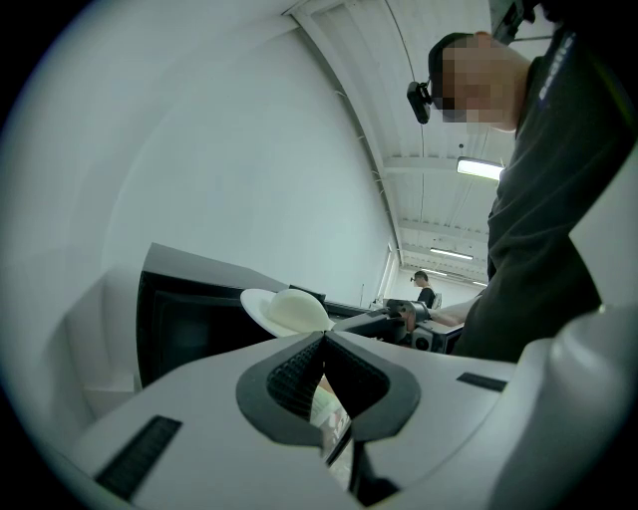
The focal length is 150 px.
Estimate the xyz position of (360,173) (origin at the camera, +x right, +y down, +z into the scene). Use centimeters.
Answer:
(51.8, -105.0, 173.6)

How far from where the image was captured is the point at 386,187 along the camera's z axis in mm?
2315

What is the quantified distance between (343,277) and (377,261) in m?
1.37

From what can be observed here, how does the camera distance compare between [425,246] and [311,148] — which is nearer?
[311,148]

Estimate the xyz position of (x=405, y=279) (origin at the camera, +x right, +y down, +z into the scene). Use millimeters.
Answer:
(2701, 735, 4348)

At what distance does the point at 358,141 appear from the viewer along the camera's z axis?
1579mm

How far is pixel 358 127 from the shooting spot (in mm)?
1497

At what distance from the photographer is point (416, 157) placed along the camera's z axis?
1.67 metres

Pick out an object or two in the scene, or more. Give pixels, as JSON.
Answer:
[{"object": "plate", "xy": [256, 307]}]

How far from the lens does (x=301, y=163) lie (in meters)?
0.96

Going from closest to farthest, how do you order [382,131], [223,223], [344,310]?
[344,310] → [223,223] → [382,131]

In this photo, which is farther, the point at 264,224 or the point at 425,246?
the point at 425,246

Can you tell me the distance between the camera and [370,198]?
2.10m

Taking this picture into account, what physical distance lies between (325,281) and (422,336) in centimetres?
132.0

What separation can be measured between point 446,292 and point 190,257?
5738mm

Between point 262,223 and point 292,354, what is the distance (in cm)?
83.6

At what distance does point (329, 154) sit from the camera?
46.82 inches

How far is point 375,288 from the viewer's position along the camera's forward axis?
3.10 meters
